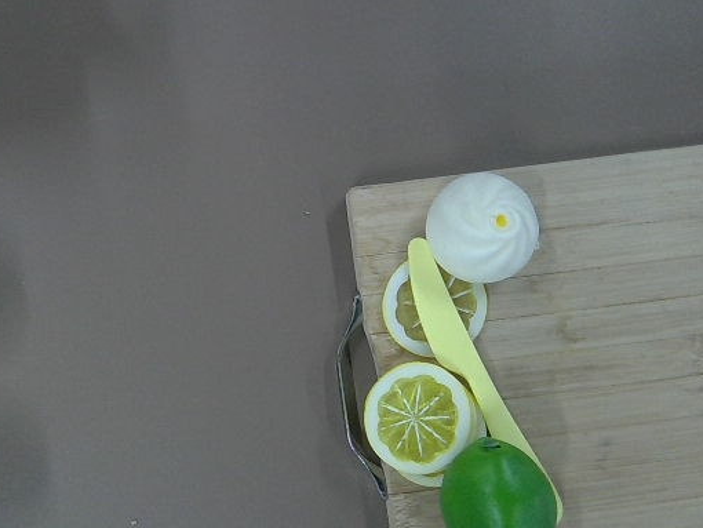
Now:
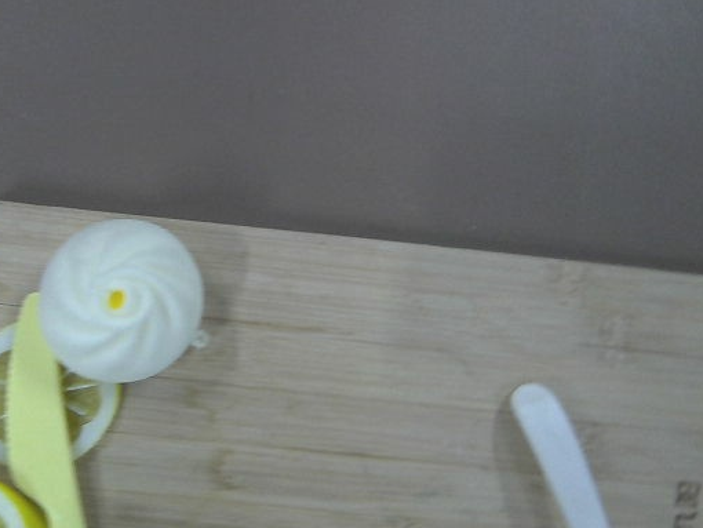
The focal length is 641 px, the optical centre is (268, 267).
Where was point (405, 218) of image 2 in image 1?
[636, 134]
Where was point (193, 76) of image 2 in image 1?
[463, 74]
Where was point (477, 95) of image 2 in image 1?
[662, 38]
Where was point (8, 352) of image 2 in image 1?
[407, 282]
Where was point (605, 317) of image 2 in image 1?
out of view
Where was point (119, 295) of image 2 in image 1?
[501, 218]
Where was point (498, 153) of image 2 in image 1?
[687, 74]
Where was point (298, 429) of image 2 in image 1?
[610, 291]
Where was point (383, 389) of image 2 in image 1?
[660, 251]
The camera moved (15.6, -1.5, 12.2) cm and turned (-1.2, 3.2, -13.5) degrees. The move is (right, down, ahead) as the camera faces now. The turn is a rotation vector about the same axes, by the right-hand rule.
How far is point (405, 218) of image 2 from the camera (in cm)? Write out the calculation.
Same point in image 1: (636, 134)
Lens distortion: small
With the camera's turn undone = (636, 134) rotated by (1.2, -3.2, 13.5) degrees = (613, 208)
Shift in x = 613 − 405 = 208 px
Pixels from centre = 613 − 268 = 345 px
Depth = (focal length × move right − pixels from centre × move ahead) / shift = (641 × 15.6 − 345 × 12.2) / 208 = (9999.6 − 4209) / 208 = 5790.6 / 208 = 27.8 cm
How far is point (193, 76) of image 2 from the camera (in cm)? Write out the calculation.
Same point in image 1: (463, 74)
Lens distortion: small
With the camera's turn undone = (463, 74) rotated by (1.2, -3.2, 13.5) degrees = (466, 109)
Shift in x = 466 − 193 = 273 px
Pixels from centre = 466 − 268 = 198 px
Depth = (focal length × move right − pixels from centre × move ahead) / shift = (641 × 15.6 − 198 × 12.2) / 273 = (9999.6 − 2415.6) / 273 = 7584 / 273 = 27.8 cm
